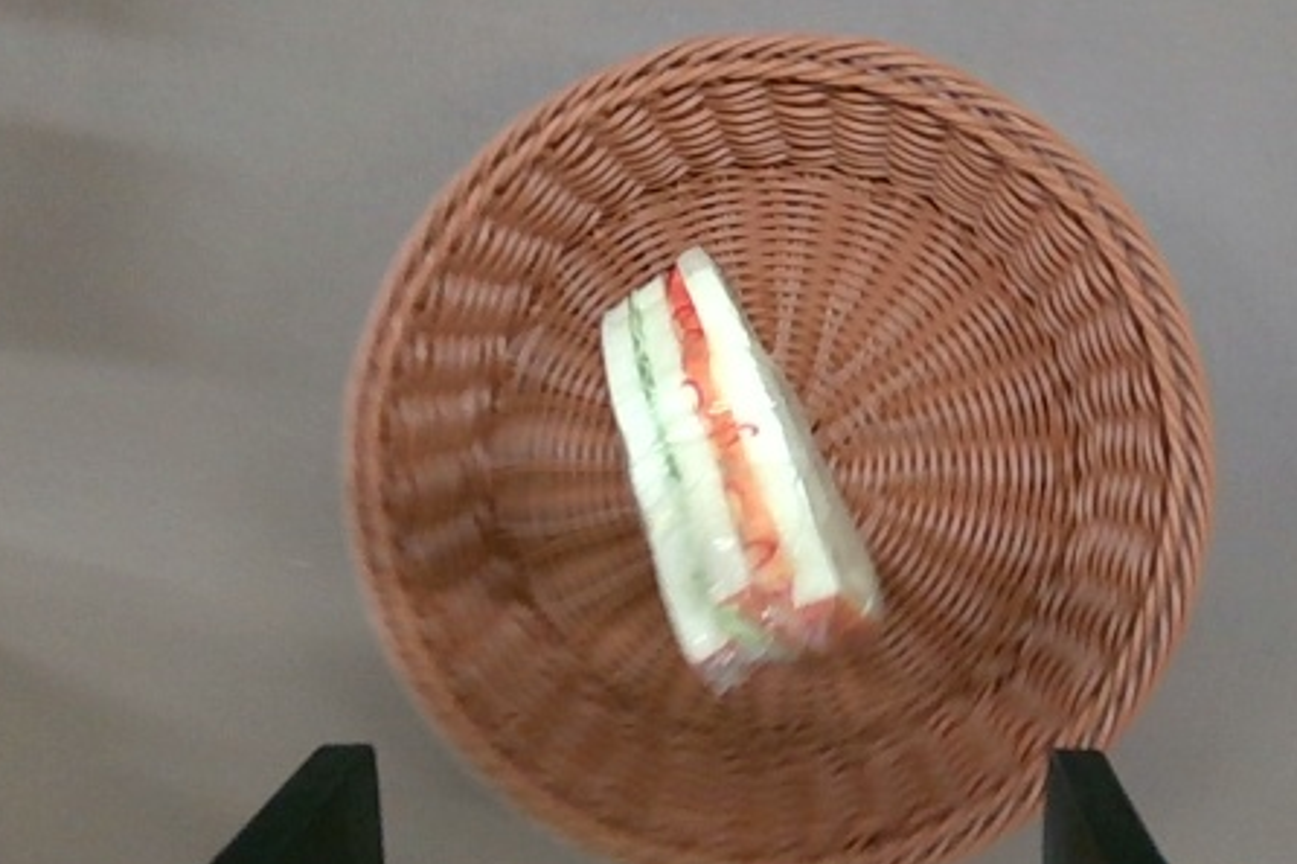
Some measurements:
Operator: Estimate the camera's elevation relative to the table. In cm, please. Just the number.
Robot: 43.2
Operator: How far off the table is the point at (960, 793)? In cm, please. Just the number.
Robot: 4.8
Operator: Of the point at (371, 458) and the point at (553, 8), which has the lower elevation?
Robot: point at (553, 8)
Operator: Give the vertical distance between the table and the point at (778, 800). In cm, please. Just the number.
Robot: 3.4
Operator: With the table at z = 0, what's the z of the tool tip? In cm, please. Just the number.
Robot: 27.3
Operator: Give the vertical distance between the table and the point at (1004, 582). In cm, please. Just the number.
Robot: 1.6
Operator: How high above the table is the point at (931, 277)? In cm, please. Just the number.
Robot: 1.7
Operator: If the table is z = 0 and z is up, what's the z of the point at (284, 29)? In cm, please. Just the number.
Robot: 0.0
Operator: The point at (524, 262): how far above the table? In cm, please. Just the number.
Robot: 2.8
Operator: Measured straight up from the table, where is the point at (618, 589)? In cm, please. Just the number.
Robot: 1.6
